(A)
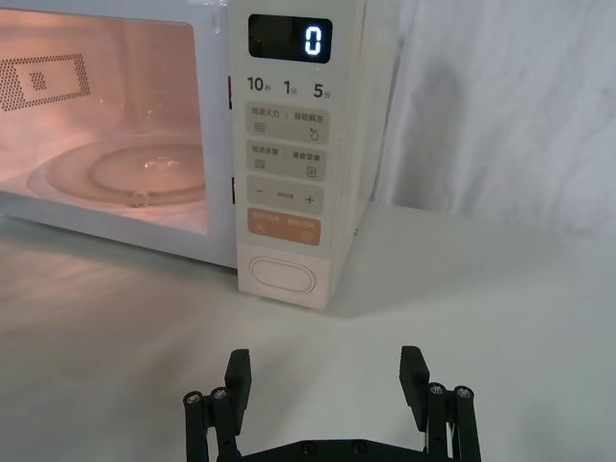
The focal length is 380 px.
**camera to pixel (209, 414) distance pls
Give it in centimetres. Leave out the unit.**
14.5

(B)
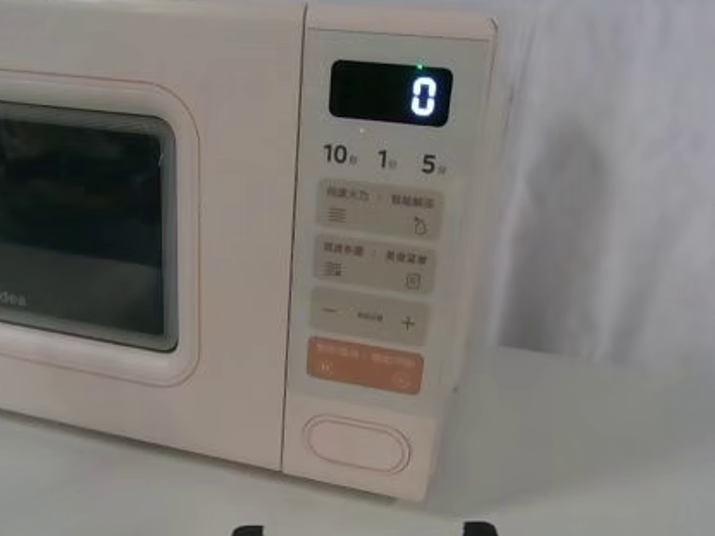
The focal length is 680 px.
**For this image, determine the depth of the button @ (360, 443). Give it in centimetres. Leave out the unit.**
35.3

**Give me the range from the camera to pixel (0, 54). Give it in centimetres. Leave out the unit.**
33.1

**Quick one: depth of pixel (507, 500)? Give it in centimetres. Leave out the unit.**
38.8

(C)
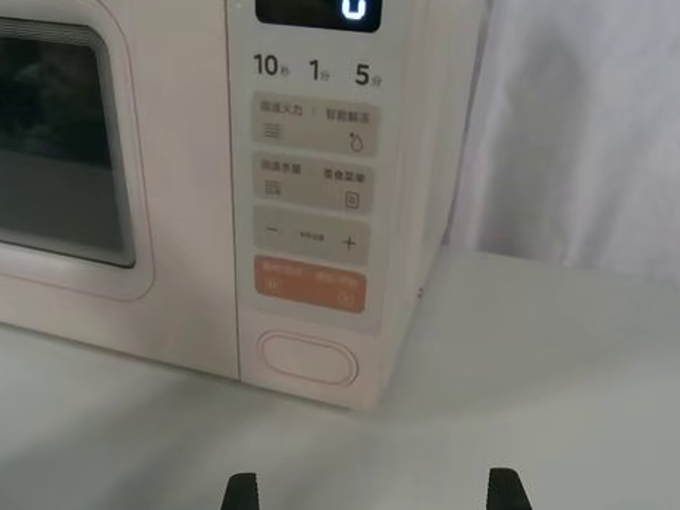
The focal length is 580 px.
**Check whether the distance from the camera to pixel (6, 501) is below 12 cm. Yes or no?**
no

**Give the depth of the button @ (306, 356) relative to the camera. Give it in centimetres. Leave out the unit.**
31.2

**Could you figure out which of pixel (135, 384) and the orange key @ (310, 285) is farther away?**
pixel (135, 384)

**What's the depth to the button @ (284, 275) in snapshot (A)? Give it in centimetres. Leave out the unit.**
31.7

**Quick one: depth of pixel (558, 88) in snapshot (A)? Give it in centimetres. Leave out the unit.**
49.3

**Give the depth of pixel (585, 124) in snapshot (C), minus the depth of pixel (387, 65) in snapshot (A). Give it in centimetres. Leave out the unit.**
15.9

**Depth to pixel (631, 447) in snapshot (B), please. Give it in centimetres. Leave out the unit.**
45.8

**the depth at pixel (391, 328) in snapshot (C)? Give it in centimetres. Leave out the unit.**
31.5

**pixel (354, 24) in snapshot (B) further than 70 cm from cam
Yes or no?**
no

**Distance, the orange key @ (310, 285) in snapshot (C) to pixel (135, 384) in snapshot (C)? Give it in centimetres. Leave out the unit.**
13.7

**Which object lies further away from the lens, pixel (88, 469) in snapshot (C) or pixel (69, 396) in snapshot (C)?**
pixel (69, 396) in snapshot (C)

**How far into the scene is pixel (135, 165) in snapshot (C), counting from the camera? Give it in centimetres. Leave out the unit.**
29.5

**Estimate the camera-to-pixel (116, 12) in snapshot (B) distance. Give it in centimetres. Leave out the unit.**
31.4

